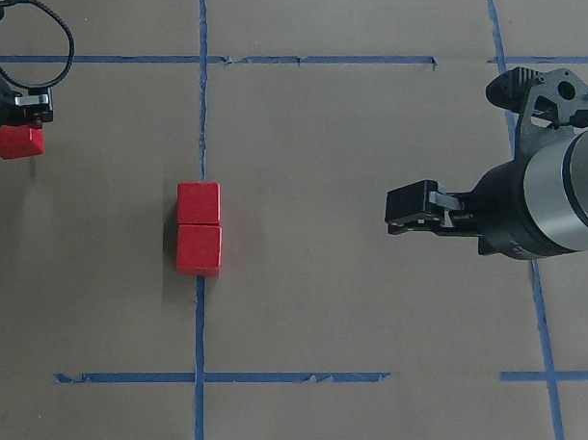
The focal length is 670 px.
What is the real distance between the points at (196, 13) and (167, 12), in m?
0.04
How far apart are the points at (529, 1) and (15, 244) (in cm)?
75.7
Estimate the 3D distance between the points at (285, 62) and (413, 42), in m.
0.17
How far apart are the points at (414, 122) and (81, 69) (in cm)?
44.1
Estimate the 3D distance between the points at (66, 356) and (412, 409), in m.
0.39
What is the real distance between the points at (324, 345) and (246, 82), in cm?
34.3
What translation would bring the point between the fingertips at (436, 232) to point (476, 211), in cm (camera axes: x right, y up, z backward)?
-0.7, 3.2, 11.8
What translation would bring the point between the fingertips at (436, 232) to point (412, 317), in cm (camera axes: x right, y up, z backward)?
2.2, -12.0, -15.4
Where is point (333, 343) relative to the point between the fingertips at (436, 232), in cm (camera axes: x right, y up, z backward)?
-7.2, -14.6, -14.1
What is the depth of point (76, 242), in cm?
81.0
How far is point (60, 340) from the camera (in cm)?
77.0
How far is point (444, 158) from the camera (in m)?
0.85
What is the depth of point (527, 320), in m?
0.78
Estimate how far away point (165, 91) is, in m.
0.88
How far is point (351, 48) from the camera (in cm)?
90.2
